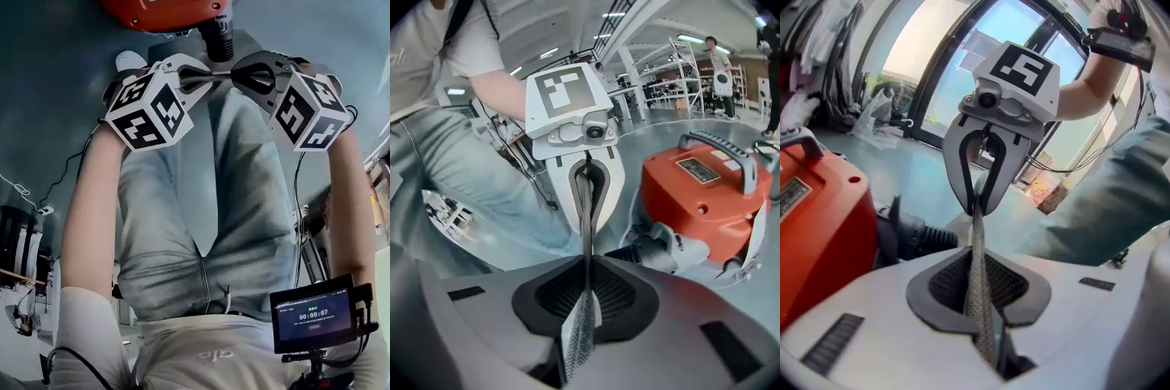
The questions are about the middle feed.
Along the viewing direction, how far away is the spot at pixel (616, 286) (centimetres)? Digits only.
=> 6.7
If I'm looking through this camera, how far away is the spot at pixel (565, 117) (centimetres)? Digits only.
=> 10.0
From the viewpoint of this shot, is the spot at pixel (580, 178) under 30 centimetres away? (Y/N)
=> Y
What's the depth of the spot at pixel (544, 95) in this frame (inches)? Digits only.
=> 3.8
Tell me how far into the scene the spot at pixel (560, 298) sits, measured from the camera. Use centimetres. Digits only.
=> 7.0
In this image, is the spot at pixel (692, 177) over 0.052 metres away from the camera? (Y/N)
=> Y
